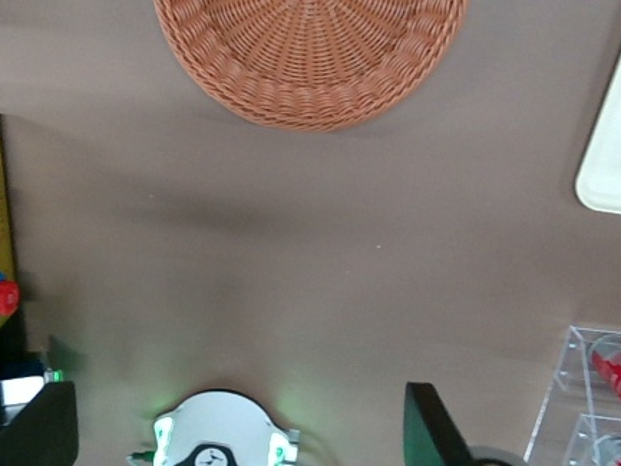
1. How far into the scene is the point at x=363, y=108, counting from the camera? In cm, please. Round it. Answer in JSON.
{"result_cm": 56}
2. Tell me the distance from the viewpoint to the point at x=195, y=364. In cm, please. Round it. Answer in JSON.
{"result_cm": 74}
3. Tell me how much more distant the point at x=121, y=287 is than the point at x=138, y=13. In cm, please. Round it. Answer in JSON.
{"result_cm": 14}
